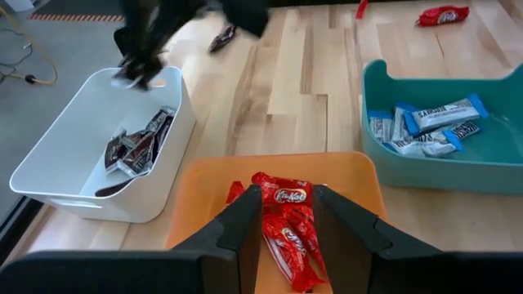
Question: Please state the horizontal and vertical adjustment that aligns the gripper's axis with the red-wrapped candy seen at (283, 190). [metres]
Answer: 0.010 right; 0.079 down

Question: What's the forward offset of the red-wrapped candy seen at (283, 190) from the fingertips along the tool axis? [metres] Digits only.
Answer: 0.149

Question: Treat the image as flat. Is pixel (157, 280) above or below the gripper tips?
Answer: below

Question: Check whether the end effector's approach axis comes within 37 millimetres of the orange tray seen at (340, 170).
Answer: no

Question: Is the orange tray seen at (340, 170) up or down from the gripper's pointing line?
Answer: down

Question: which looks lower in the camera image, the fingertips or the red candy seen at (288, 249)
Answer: the red candy seen at (288, 249)

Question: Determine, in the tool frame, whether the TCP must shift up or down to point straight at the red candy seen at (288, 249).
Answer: down

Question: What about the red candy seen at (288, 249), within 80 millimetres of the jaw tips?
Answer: no

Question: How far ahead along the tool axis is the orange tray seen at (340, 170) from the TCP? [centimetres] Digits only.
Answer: 15.1

